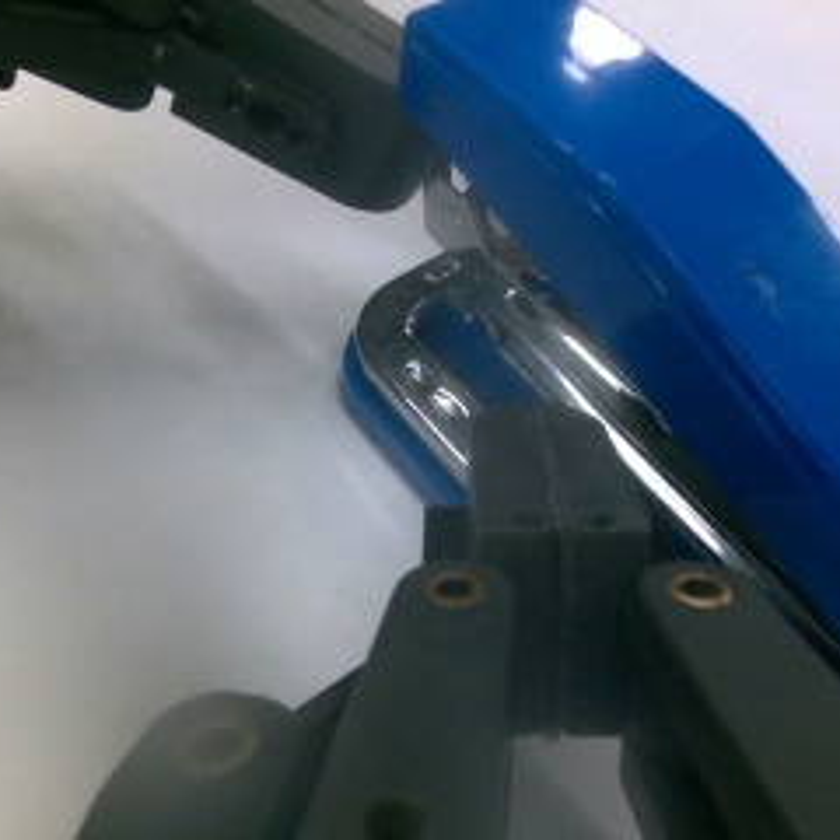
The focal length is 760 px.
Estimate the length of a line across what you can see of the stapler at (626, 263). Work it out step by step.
Real size ≈ 7.0 cm
Endpoints: (423, 496), (745, 127)
Size in the image = √((745 − 423)² + (496 − 127)²) = 490 px
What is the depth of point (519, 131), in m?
0.089
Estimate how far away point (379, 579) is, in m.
0.119
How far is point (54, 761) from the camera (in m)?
0.104
